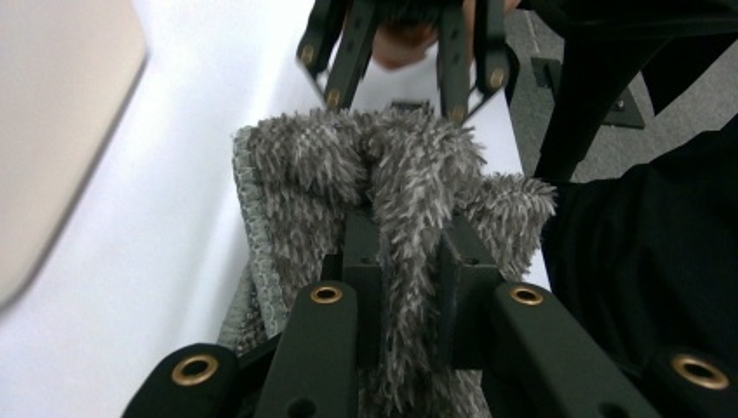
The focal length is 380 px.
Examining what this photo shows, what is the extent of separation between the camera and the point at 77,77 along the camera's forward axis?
22.2 cm

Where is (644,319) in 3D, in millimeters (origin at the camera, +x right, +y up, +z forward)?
(194, -78, 264)

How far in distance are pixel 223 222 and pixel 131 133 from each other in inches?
4.08

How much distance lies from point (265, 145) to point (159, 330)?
0.160m

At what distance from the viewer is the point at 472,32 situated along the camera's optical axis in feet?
0.564

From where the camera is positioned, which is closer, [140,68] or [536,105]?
[140,68]

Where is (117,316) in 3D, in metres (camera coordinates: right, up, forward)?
(-0.134, -0.057, 0.200)

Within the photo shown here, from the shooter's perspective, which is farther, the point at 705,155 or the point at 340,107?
the point at 705,155

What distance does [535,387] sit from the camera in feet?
0.170

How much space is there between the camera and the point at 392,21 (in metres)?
0.190

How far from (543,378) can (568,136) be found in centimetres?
51.3

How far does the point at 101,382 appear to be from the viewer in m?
0.183

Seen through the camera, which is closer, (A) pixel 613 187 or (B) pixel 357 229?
(B) pixel 357 229

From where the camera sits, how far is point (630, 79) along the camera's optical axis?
0.419m

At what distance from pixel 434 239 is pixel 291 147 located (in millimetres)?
39

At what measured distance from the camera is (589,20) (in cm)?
33.8

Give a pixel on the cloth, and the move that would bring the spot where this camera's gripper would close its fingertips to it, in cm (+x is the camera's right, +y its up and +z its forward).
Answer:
(409, 175), offset (-0.1, 1.5, -3.3)

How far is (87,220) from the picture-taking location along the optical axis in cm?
22.8
